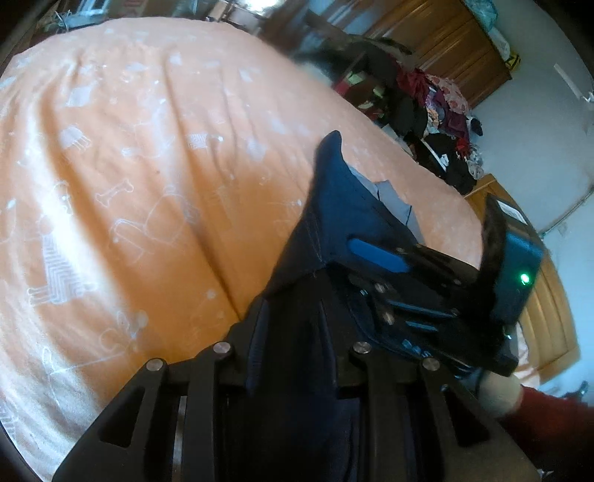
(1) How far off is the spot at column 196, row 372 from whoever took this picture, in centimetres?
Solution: 6.4 cm
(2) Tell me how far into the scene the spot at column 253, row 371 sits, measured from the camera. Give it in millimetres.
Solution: 74 mm
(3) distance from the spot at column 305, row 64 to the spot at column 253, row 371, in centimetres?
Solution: 165.6 cm
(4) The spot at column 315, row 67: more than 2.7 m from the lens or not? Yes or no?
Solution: no
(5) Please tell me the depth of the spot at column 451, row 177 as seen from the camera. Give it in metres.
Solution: 1.270 m
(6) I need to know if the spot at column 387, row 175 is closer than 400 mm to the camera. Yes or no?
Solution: no
